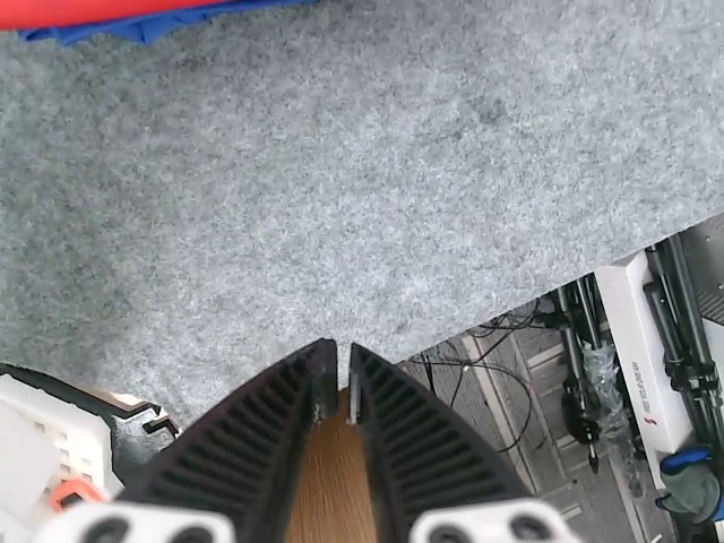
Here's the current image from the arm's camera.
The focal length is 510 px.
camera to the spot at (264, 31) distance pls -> 21.4 centimetres.
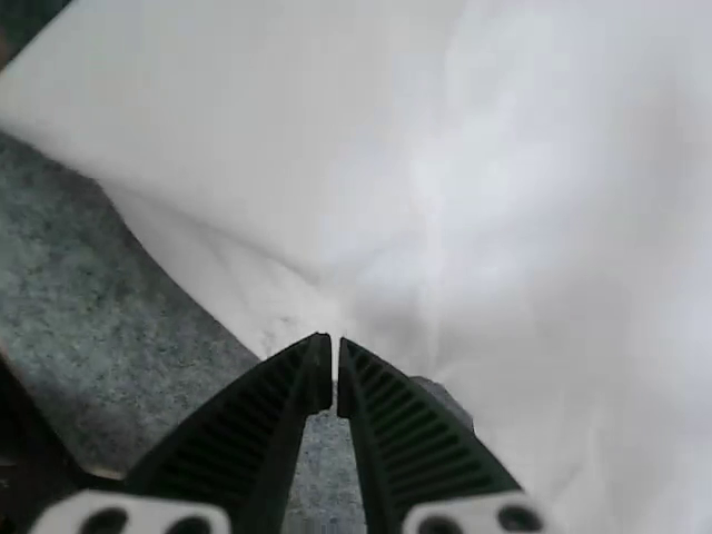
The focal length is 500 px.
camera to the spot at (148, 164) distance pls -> 14.3 centimetres.
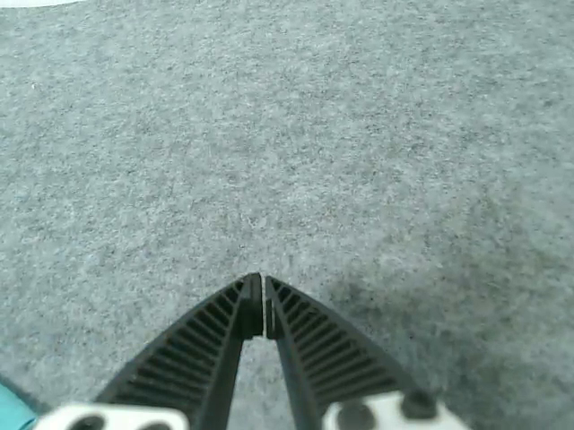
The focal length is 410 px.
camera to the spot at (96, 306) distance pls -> 17.7 centimetres.
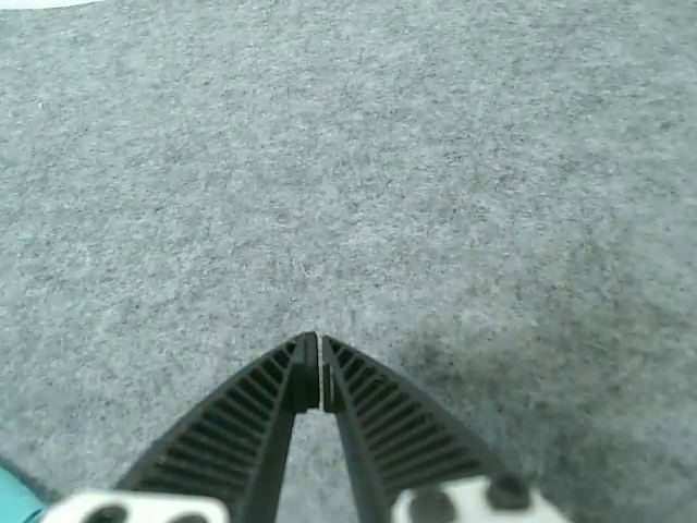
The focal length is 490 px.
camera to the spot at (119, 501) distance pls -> 7.3 centimetres.
